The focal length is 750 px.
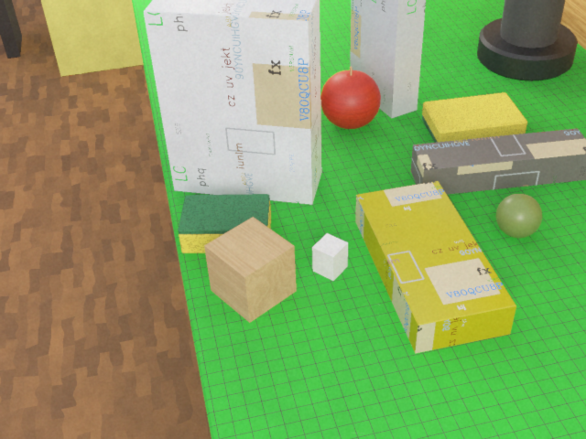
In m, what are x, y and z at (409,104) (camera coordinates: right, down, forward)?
(0.140, -0.138, 0.903)

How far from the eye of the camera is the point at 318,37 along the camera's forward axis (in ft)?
2.33

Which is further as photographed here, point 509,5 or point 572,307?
point 509,5

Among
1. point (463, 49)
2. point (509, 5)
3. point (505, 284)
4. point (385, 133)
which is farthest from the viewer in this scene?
point (463, 49)

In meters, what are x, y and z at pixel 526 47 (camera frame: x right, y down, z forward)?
(0.296, -0.219, 0.954)

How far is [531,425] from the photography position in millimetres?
568

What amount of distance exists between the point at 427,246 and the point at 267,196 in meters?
0.17

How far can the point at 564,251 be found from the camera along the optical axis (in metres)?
0.71

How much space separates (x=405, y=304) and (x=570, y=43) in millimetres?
514

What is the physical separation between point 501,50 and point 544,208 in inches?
10.86

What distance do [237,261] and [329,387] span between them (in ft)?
0.43

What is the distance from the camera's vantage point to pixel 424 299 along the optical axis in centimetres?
62.3

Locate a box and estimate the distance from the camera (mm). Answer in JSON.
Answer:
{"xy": [432, 267], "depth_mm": 651}

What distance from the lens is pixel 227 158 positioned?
764mm

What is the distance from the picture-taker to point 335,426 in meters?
0.57

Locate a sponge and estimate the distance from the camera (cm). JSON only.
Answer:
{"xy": [218, 217], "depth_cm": 72.2}

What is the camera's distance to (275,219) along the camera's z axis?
2.507 ft

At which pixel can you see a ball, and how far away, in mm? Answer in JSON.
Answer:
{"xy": [519, 216], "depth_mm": 702}

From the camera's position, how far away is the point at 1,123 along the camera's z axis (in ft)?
7.54

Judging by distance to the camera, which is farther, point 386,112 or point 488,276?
point 386,112
